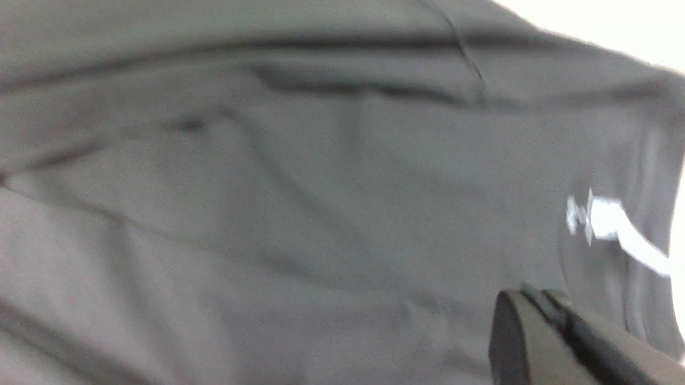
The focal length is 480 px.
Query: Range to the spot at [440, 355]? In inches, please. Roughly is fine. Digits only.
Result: 11
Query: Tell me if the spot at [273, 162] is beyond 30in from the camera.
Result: no
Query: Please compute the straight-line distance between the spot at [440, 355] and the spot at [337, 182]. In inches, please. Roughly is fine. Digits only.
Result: 5
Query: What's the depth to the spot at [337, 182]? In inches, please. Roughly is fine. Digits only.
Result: 12
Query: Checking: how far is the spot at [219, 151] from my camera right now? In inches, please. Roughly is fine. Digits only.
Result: 12
